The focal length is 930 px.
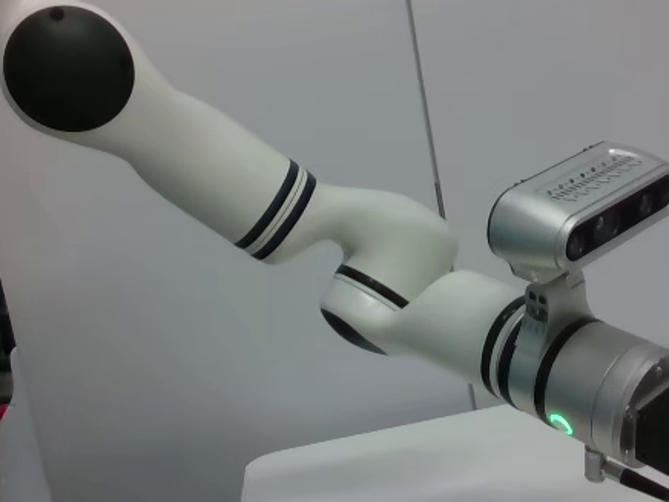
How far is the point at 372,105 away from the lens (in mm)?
832

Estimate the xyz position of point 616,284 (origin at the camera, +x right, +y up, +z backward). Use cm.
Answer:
(26.5, -3.2, -86.4)

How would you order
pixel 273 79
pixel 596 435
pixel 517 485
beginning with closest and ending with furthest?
pixel 596 435 < pixel 517 485 < pixel 273 79

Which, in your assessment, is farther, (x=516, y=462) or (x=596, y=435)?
(x=516, y=462)

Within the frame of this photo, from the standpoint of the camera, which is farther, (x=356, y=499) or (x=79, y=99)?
(x=356, y=499)

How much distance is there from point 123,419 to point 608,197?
56.2cm

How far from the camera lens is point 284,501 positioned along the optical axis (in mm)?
746

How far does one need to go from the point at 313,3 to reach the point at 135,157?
32.7 cm

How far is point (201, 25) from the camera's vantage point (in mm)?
816

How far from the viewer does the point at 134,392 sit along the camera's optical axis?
0.864 m

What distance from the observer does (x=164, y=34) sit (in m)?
0.816

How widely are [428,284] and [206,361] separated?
1.143ft

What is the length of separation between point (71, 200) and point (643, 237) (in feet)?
1.714

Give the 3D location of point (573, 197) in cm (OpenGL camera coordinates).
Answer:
(11.7, 2.6, -45.2)

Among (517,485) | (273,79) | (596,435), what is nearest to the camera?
(596,435)

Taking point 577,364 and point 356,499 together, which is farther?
point 356,499

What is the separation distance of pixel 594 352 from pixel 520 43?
43.2cm

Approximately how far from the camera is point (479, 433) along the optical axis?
0.810m

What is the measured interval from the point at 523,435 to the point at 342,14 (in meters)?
0.397

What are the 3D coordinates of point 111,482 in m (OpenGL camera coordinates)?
(-0.207, -0.216, -0.877)

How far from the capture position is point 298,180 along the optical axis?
0.575 m

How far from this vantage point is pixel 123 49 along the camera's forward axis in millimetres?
523

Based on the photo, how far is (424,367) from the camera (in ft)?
2.841
